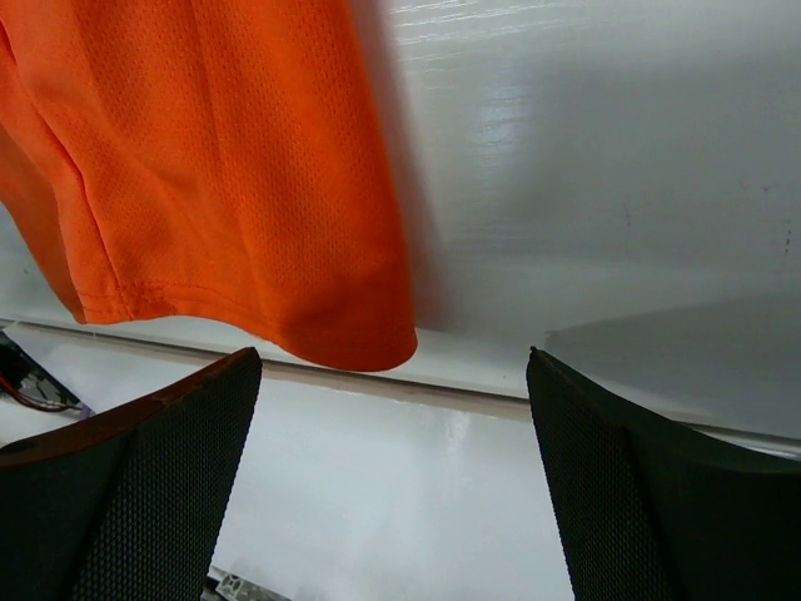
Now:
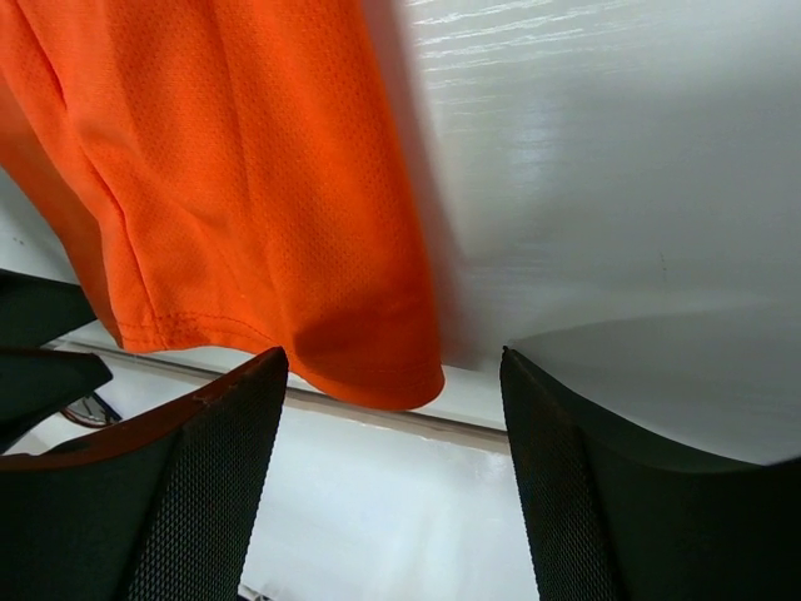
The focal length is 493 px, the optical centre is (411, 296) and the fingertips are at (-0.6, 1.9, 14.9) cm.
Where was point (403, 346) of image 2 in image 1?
[377, 307]
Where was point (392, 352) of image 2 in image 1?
[365, 314]
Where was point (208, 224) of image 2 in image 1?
[175, 186]
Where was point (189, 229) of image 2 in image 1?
[154, 192]
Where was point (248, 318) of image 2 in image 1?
[218, 285]
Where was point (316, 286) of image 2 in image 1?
[289, 247]
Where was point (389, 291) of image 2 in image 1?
[363, 251]
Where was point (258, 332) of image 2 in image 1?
[228, 299]
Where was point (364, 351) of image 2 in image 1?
[338, 313]
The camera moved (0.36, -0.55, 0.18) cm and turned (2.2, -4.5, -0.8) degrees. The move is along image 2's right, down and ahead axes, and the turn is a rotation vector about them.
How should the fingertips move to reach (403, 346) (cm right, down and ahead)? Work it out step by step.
Match in image 1: (377, 307)
Lens distortion: small
Without the rotation = (377, 307) rotated by (-2.2, 4.5, 0.8) degrees = (415, 326)
Disparity in y = 326 - 346 = -20 px
Pixels from centre = 326 - 296 = 30 px
Depth = (focal length · move down - pixels from centre · move ahead) / disparity = (493 · (-0.55) - 30 · 0.18) / (-20) = (-271.15 - 5.4) / (-20) = -276.55 / (-20) = 13.8 cm
Right of the camera = (x - centre x) · depth / focal length = (403 - 411) · 13.8 / 493 = -0.2 cm
Down from the camera = (y - centre y) · depth / focal length = (346 - 296) · 13.8 / 493 = 1.4 cm
Offset = (right, down, depth) - fingertips = (-0.2, 1.4, 13.8) - (-0.6, 1.9, 14.9) = (0.4, -0.5, -1.1) cm
Between the fingers? maybe
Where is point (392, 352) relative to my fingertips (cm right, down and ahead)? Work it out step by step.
Match in image 1: (365, 314)
Lens distortion: small
Without the rotation = (365, 314) rotated by (-2.2, 4.5, 0.8) degrees = (403, 333)
Disparity in y = 333 - 352 = -19 px
Pixels from centre = 333 - 296 = 37 px
Depth = (focal length · move down - pixels from centre · move ahead) / disparity = (493 · (-0.55) - 37 · 0.18) / (-19) = (-271.15 - 6.66) / (-19) = -277.81 / (-19) = 14.6 cm
Right of the camera = (x - centre x) · depth / focal length = (392 - 411) · 14.6 / 493 = -0.6 cm
Down from the camera = (y - centre y) · depth / focal length = (352 - 296) · 14.6 / 493 = 1.7 cm
Offset = (right, down, depth) - fingertips = (-0.6, 1.7, 14.6) - (-0.6, 1.9, 14.9) = (0.0, -0.2, -0.3) cm
Between the fingers? yes
